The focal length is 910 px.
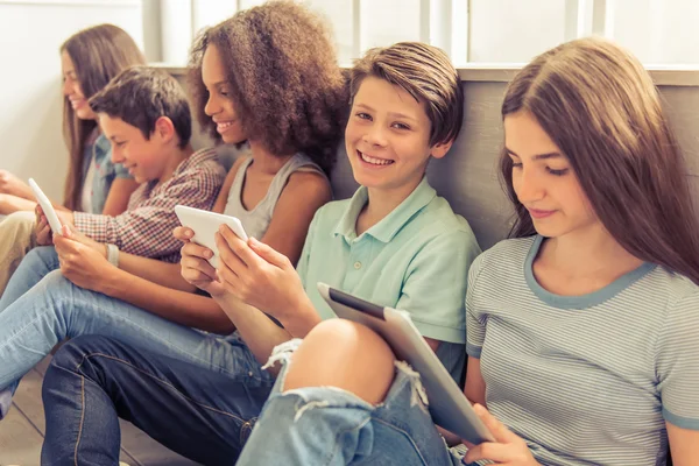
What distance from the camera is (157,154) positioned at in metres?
2.28

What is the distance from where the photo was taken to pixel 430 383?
3.60 feet

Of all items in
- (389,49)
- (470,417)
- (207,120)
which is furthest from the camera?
(207,120)

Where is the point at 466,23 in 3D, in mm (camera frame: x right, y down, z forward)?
(241, -430, 1873)

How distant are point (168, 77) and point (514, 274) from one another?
4.40ft

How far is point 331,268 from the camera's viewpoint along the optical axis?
5.29 ft

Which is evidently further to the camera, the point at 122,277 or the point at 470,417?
the point at 122,277

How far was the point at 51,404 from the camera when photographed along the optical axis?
1533mm

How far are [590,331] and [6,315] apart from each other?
1060mm

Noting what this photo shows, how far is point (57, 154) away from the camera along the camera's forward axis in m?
3.07

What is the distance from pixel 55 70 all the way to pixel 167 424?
1806 mm

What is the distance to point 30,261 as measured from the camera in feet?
6.58

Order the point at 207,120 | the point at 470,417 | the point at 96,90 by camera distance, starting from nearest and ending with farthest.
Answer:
the point at 470,417 → the point at 207,120 → the point at 96,90

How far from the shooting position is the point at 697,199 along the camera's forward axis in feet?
3.96

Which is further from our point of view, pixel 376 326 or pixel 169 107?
pixel 169 107

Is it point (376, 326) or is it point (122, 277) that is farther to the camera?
point (122, 277)

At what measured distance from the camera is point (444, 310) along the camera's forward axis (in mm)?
1401

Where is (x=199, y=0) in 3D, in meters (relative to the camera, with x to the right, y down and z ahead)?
(-0.48, -0.74, 2.91)

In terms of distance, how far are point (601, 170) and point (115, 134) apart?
4.80ft

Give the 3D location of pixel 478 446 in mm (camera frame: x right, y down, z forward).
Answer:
(158, 263, 1121)

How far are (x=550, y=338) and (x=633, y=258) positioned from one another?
0.50 feet

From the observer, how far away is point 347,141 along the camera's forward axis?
1591 mm

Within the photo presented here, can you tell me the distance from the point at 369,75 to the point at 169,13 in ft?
5.15
